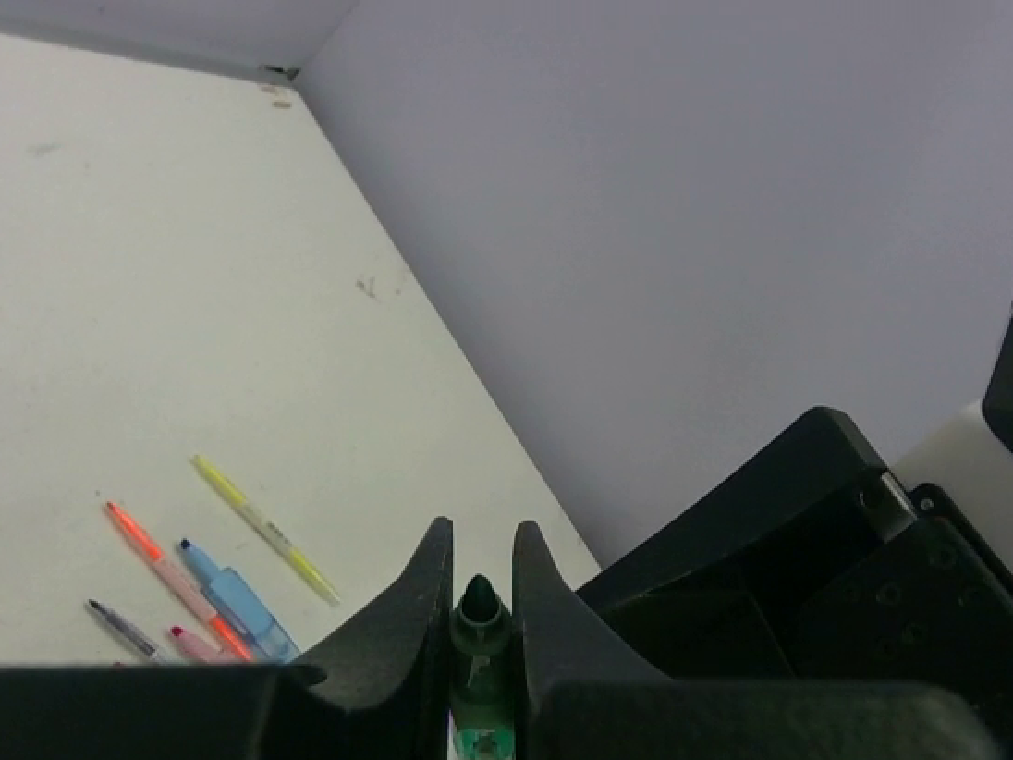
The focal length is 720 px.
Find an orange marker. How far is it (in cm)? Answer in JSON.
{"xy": [169, 572], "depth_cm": 43.6}
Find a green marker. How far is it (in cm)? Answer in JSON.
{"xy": [481, 620], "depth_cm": 11.7}
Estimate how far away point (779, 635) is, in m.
0.184
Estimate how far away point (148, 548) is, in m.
0.434
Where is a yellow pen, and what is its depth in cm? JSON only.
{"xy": [219, 481], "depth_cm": 49.5}
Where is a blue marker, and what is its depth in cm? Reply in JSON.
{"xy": [222, 583], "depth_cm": 45.7}
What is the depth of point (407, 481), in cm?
65.3
